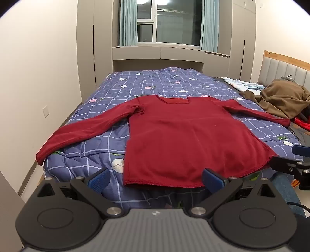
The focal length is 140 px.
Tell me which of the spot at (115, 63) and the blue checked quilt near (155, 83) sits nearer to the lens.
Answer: The blue checked quilt near (155, 83) is closer.
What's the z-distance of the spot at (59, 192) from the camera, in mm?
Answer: Close to 64 mm.
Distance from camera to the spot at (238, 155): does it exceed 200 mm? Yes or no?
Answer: Yes.
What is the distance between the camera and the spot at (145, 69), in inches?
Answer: It's about 79.7 in away.
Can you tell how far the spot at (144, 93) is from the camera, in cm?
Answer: Looks like 76.7 cm.
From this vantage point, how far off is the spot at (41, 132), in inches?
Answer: Roughly 40.2 in.
